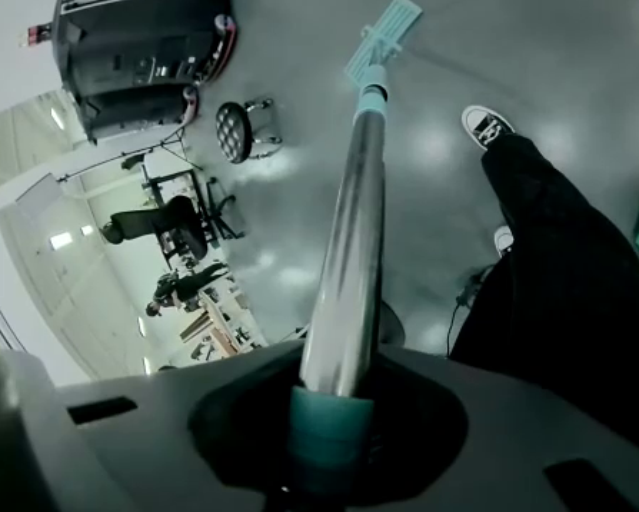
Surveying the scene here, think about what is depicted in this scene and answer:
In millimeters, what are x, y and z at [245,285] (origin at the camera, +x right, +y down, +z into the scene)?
(-972, 392, 2784)

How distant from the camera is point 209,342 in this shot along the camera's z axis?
5.504 m

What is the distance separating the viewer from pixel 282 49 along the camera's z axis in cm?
76.7

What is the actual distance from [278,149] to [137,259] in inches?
247.36

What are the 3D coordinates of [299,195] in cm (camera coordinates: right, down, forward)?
(-11.7, -34.4, 119.4)

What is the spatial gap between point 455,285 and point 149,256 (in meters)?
6.911

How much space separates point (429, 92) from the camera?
0.515m

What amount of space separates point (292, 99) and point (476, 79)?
0.809 meters

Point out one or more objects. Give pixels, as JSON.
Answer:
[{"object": "silver handle", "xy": [353, 236]}]

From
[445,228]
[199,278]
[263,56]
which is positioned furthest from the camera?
[199,278]

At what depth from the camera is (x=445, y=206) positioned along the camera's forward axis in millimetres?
675

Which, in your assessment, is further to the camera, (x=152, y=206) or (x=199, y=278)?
(x=199, y=278)

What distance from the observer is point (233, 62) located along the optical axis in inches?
40.06

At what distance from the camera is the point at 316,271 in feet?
4.743

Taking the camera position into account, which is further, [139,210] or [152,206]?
[152,206]

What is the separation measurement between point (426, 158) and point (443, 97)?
0.679 feet

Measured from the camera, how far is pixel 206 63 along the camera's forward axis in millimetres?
1007

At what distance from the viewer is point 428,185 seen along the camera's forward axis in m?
0.681
